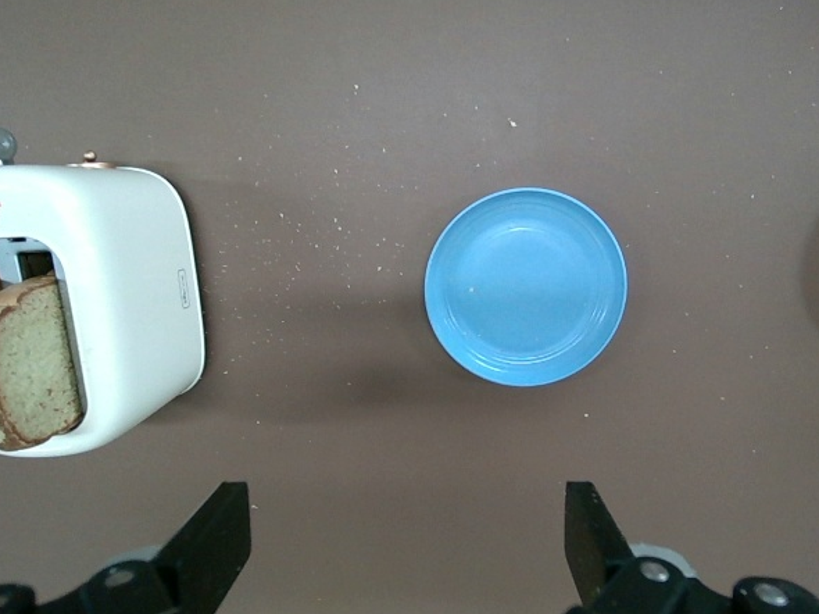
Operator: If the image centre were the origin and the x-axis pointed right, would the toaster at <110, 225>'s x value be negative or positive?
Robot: negative
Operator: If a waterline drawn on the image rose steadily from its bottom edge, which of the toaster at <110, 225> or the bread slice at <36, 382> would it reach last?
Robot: the toaster
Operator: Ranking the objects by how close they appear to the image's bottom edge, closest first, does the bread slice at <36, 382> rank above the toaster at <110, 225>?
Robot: yes
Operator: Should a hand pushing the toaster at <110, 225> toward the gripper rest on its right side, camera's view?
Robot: no
